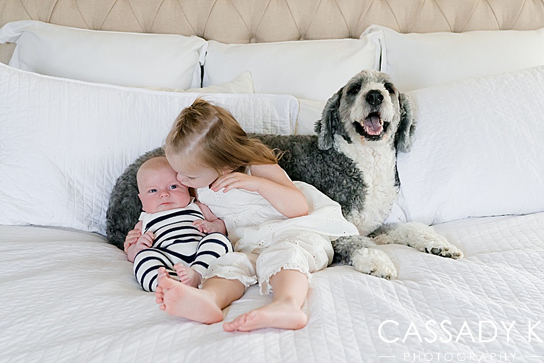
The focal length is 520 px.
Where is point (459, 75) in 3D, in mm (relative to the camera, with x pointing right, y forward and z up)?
(765, 2143, 432)

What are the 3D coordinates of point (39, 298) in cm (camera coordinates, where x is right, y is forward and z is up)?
(-52, 117, -26)

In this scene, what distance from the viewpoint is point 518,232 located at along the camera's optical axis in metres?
1.56

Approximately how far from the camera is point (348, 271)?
1379 mm

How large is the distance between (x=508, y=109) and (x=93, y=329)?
1.46 m

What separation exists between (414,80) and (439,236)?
0.87 metres

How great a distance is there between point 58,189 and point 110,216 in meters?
0.19

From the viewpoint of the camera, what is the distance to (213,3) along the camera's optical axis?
2314 mm

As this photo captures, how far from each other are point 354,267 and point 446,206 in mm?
488

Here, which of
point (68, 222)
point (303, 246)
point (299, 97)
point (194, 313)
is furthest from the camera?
point (299, 97)

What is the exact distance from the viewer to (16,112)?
169 cm

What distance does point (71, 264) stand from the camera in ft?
4.50

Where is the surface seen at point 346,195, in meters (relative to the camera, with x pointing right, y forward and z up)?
(0.24, 1.68, -0.04)

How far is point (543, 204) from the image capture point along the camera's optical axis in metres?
1.71

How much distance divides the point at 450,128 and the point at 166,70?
1.12 metres

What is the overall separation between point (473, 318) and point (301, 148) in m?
0.85

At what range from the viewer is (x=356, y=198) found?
1.68 metres

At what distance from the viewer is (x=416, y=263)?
1360 mm

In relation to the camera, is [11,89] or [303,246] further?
[11,89]

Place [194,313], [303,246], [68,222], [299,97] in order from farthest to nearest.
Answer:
[299,97], [68,222], [303,246], [194,313]

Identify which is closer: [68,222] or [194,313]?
[194,313]

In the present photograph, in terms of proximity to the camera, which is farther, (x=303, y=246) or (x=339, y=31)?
(x=339, y=31)

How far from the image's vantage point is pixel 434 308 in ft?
3.62
